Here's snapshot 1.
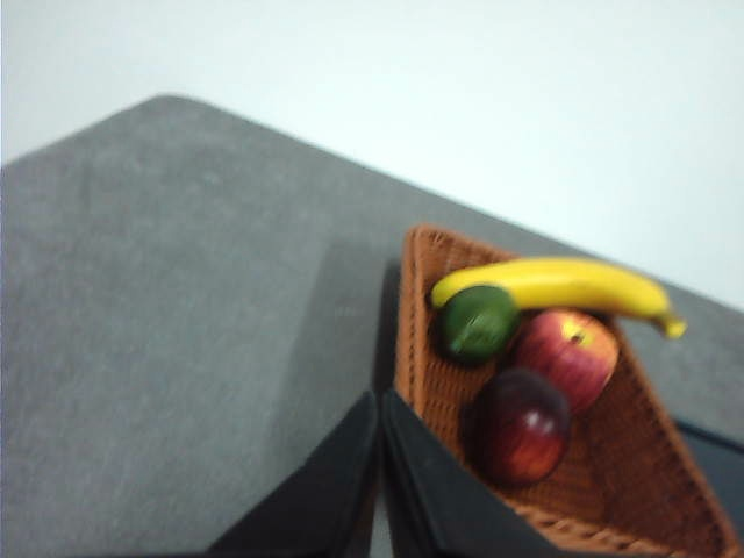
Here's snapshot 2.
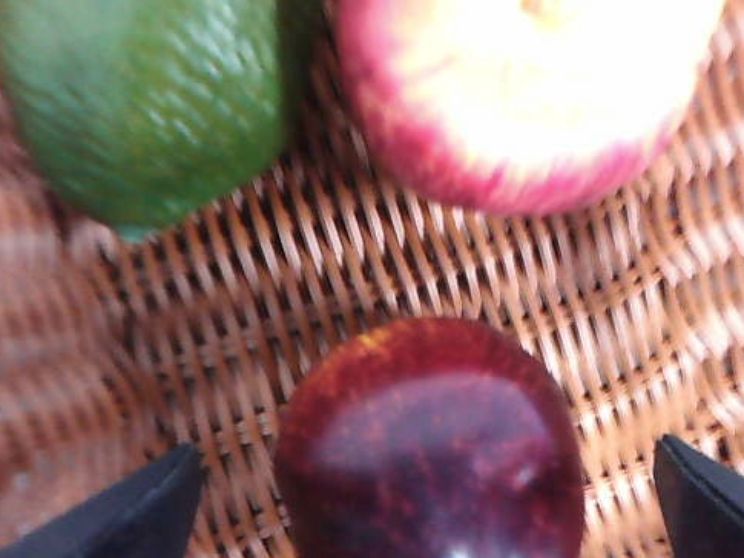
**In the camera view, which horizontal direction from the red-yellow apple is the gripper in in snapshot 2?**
Left.

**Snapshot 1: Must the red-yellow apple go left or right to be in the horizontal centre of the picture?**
Left.

